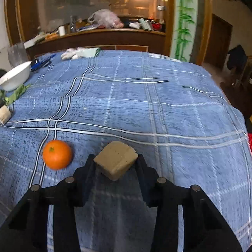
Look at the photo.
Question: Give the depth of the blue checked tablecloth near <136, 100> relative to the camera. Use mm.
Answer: 201 mm

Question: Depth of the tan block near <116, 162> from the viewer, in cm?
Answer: 10.2 cm

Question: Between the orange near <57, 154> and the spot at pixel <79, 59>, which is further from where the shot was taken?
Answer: the spot at pixel <79, 59>

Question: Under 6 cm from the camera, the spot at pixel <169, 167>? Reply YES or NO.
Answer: NO

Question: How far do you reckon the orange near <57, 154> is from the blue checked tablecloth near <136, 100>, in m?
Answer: 0.148 m

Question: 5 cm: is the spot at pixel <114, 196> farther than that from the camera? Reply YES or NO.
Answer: YES

